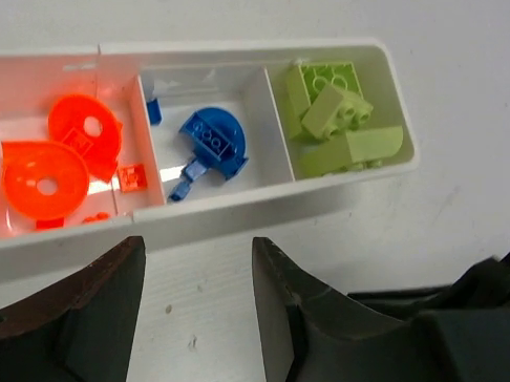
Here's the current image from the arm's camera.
Sideways move to line up with the blue bricks at (215, 136), please. Around 0.3 cm to the right.
Align with the green bricks at (333, 112): left or right? My answer: right.
Tell me the sideways offset of the orange bricks at (44, 183) relative to the end effector. Estimate: 9.7 cm to the left.
Determine the axial distance between the fingertips and the green bricks at (333, 112). 12.2 cm more.
How much approach distance remains between the fingertips and the orange bricks at (44, 183)? 7.9 cm along the approach axis.
